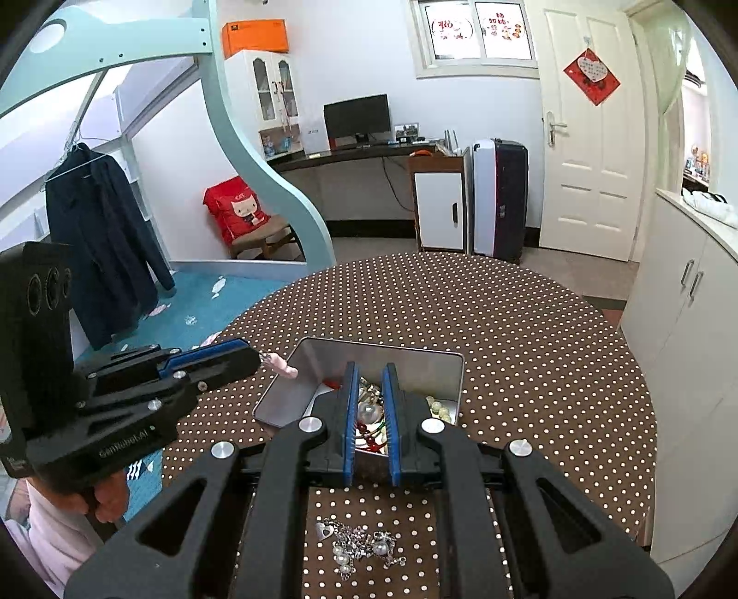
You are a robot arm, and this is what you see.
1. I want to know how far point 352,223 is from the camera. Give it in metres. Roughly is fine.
2.50 m.
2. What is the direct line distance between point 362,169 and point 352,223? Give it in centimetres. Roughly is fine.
51 cm.
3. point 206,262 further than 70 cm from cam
Yes.
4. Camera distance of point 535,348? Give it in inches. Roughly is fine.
11 in.
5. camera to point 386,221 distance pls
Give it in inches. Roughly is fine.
93 in.
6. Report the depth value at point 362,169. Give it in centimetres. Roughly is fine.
217 cm.
